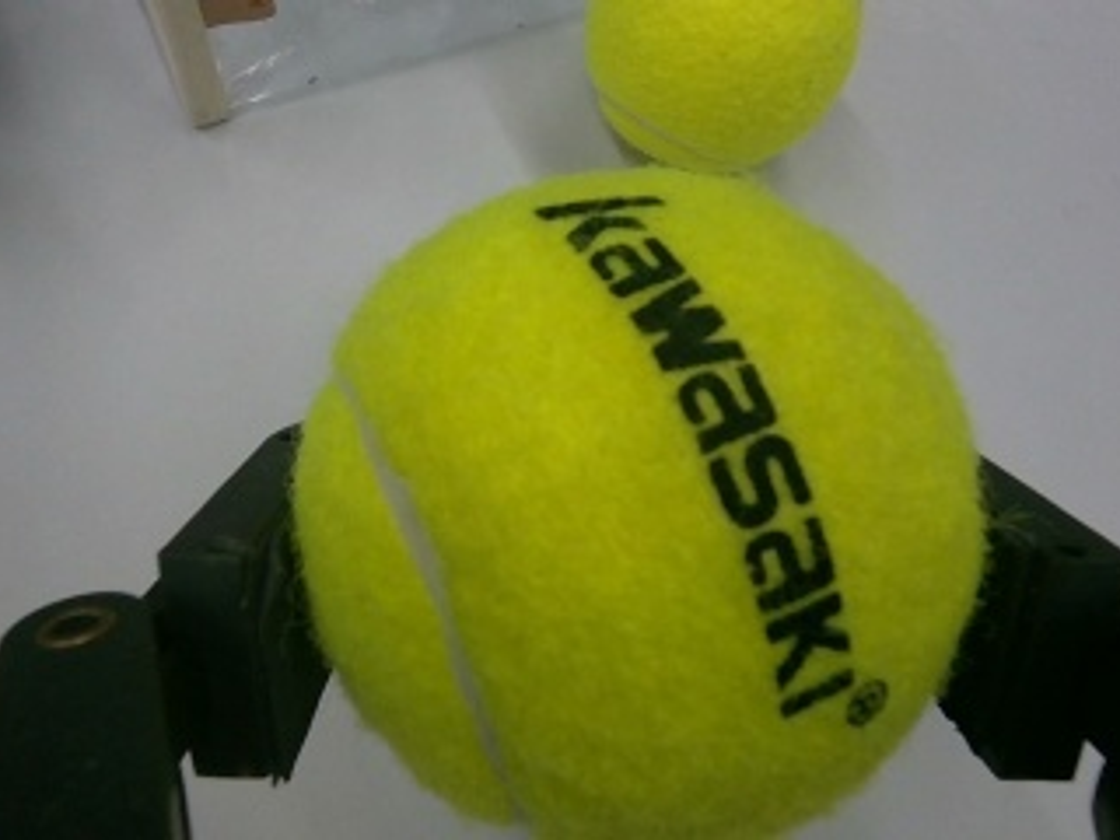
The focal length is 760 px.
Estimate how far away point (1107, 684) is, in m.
0.070
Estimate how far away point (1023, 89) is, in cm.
23.2
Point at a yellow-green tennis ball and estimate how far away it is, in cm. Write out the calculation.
Location: (719, 71)
Endpoints: (596, 85), (841, 85)
Apparent span = 841 - 596 = 245 px
Real span ≈ 5.6 cm
Depth = focal length * real span / apparent span = 760 * 5.6 / 245 = 17.4 cm
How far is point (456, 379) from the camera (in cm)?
5.7
